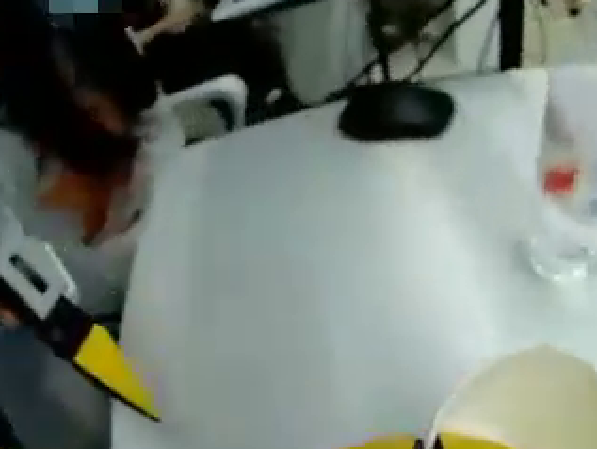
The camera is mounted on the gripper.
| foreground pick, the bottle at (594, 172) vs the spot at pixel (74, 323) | the bottle at (594, 172) |
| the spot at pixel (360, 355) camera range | 20.3 cm |
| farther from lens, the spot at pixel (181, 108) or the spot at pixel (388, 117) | the spot at pixel (181, 108) |
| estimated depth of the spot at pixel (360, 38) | 156.8 cm |
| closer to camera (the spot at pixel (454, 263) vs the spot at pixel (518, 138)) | the spot at pixel (454, 263) |
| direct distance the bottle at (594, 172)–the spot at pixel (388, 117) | 20.2 cm |
